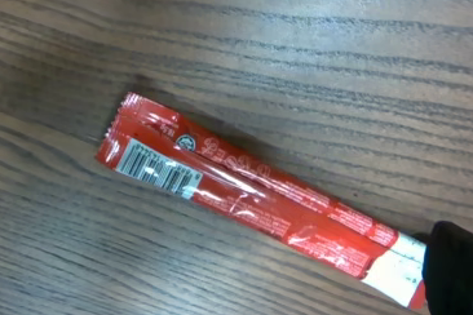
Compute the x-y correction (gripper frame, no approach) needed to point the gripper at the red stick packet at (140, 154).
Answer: Move the gripper 21mm left and 22mm down.
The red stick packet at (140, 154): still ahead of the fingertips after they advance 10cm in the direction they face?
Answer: No.
